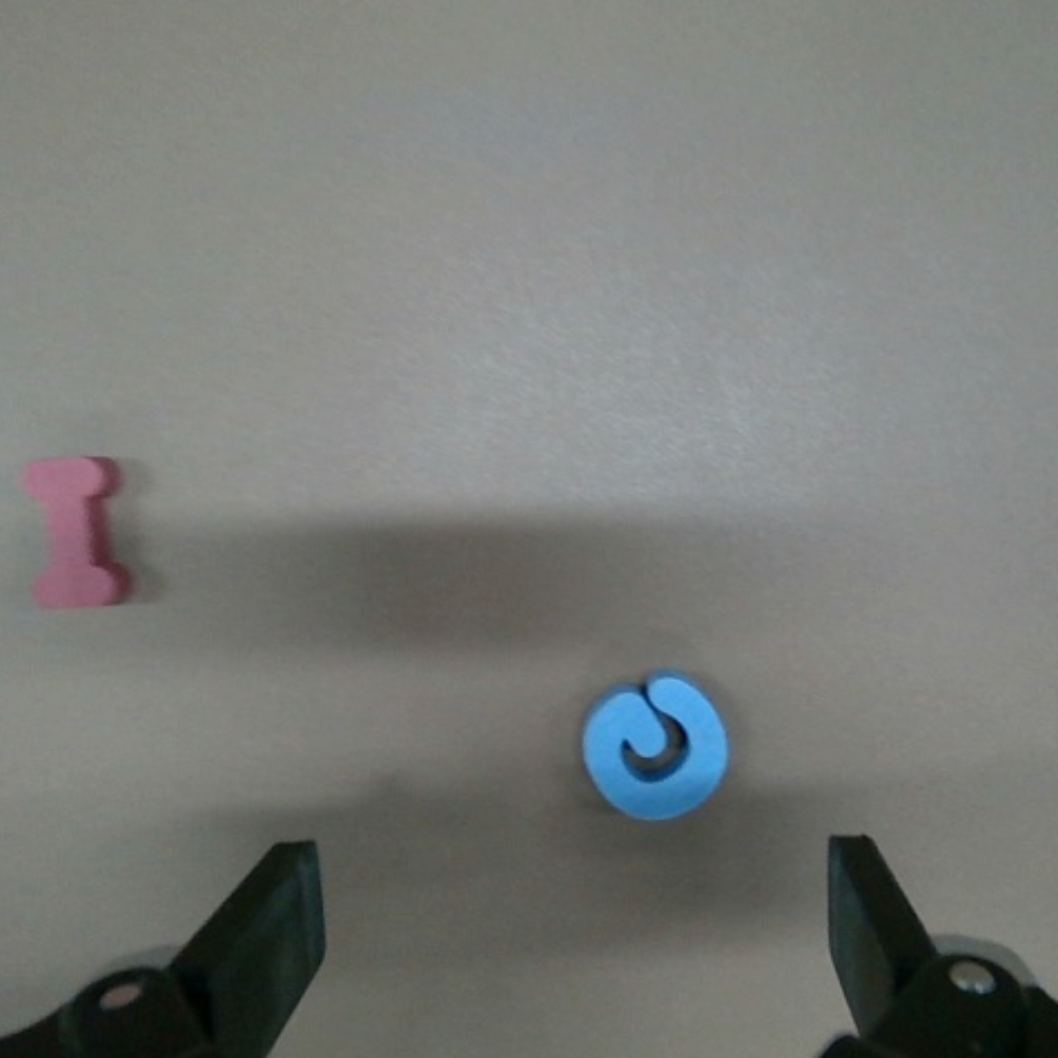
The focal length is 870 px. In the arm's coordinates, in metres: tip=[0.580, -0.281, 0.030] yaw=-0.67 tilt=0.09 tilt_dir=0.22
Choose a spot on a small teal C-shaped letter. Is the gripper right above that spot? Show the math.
Small teal C-shaped letter: at (655, 736)
Going straight down, the gripper lands at: (576, 792)
Gap right in the image ≈ 0.018 m
Gap up in the image ≈ 0.014 m
Image right, in the arm's axes = (cos(yaw), sin(yaw)) = (cos(-0.67), sin(-0.67)) = (0.784, -0.621)
Image up, in the arm's axes = (-sin(yaw), cos(yaw)) = (0.621, 0.784)
Move = gap right * image right + gap up * image up = 0.018 * (0.784, -0.621) + 0.014 * (0.621, 0.784) = (0.023, 0.000) m
Target = tip + move = (0.580, -0.281) + (0.023, 0.000) = (0.603, -0.281) m
Length of the move = sqrt(0.023^2 + 0.000^2) = 0.023 m
Lined up (within 0.02 m)? 0.023 >= 0.02, so no
